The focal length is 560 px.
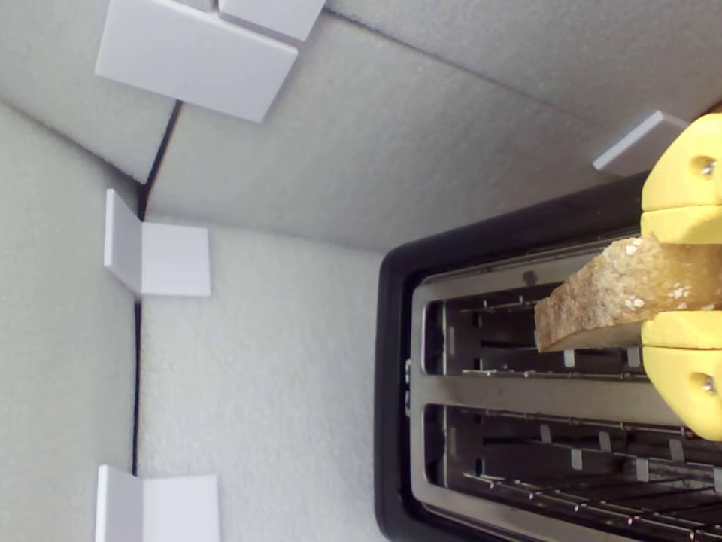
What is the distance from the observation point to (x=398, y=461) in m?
0.409

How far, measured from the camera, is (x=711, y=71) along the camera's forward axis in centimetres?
48.8

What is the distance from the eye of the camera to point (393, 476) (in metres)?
0.404

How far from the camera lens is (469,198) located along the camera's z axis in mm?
587

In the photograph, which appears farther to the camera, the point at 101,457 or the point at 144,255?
the point at 144,255

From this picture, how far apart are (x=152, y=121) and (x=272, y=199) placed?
13.5 centimetres

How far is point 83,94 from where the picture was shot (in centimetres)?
41.1

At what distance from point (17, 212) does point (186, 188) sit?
6.33 inches

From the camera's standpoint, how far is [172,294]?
1.619ft

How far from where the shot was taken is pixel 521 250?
1.215ft

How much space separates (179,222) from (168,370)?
15.4 centimetres

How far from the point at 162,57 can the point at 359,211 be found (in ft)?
0.804

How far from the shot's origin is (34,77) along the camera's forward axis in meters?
0.391

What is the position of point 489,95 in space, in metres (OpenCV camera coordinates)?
(0.107, -0.145, 0.472)

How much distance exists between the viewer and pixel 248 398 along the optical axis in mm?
476

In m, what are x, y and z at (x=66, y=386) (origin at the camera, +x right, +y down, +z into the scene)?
(-0.193, 0.076, 0.361)

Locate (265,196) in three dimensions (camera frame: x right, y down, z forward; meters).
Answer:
(-0.091, -0.072, 0.534)

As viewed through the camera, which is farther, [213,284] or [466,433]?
[213,284]

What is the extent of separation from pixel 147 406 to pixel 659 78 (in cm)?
50.1

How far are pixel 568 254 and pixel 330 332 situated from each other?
0.886 ft

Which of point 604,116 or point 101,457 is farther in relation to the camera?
point 604,116
